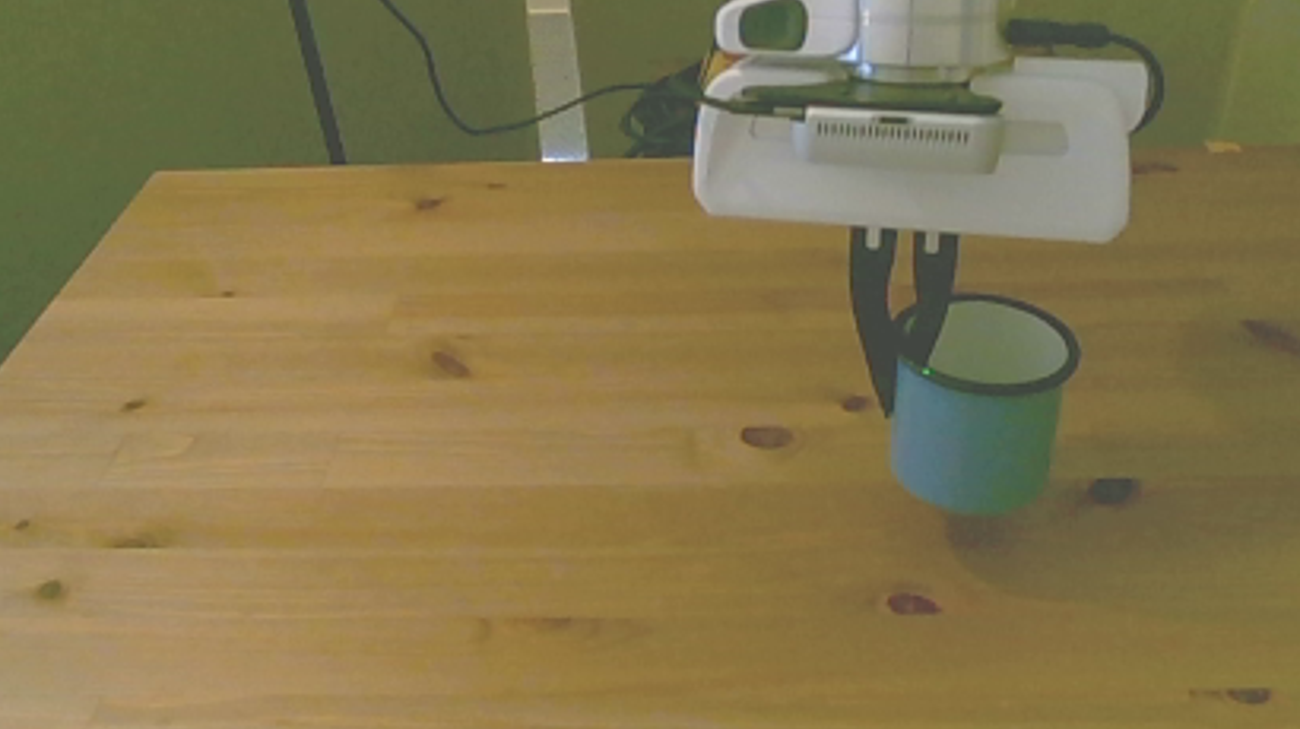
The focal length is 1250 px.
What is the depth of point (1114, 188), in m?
0.547
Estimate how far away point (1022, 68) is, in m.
0.545
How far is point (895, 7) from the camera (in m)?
0.523
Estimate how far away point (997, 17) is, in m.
0.534
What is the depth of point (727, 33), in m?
0.557
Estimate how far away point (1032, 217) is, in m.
0.559
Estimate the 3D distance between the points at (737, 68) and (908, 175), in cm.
9.2
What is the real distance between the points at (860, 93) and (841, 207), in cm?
5.6
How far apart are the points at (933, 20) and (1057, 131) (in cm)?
7.8
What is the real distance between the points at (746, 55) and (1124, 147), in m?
0.169
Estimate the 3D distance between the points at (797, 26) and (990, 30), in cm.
8.2
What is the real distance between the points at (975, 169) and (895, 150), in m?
0.036
